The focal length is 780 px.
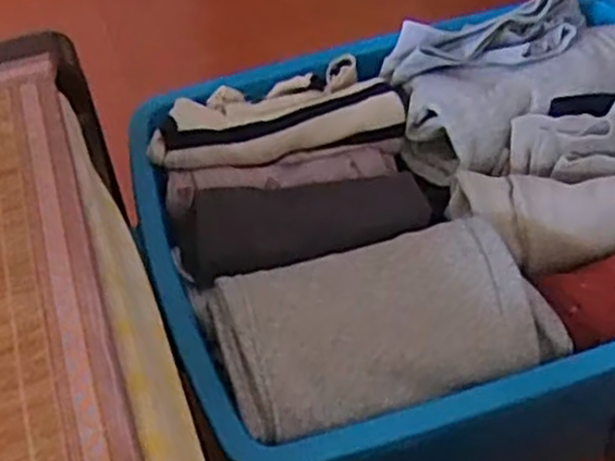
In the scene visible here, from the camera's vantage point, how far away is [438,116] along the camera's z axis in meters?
0.78

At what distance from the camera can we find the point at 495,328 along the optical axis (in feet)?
2.00

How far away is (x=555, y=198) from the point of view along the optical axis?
2.313ft

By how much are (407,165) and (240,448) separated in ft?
1.26

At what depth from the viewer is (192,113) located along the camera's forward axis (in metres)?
0.74

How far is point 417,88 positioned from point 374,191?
13.1 centimetres

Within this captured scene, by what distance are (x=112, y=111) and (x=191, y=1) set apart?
337 millimetres

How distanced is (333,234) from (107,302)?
26.2cm

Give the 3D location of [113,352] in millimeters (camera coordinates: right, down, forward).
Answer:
(-112, 71, 452)

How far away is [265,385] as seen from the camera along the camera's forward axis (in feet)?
1.89

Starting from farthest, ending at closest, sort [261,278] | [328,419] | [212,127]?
[212,127] → [261,278] → [328,419]

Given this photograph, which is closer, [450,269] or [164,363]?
[164,363]

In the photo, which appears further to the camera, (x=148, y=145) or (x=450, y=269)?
(x=148, y=145)

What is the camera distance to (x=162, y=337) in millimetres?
548

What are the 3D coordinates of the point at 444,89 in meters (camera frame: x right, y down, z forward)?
(0.138, -0.142, 0.787)

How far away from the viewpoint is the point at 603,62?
2.752ft

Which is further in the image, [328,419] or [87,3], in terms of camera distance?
[87,3]

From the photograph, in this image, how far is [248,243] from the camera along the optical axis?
0.67 metres

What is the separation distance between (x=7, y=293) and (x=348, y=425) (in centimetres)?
26.1

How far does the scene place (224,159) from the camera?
751 millimetres

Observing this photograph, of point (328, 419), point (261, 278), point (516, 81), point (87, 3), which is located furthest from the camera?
point (87, 3)

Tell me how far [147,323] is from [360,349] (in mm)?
163

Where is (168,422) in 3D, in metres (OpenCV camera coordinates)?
(-0.080, 0.111, 0.452)
